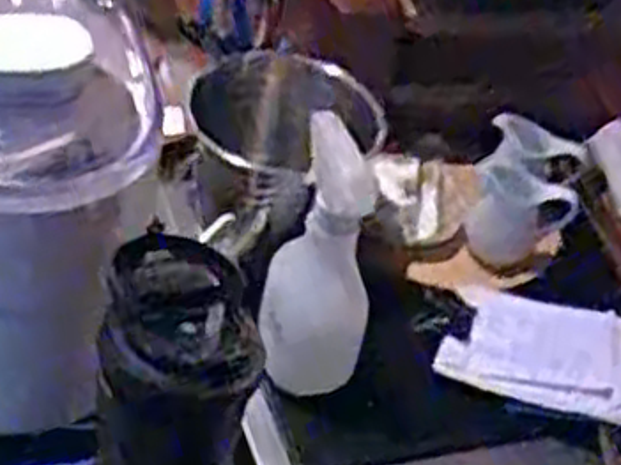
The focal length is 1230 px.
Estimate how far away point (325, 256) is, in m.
0.820
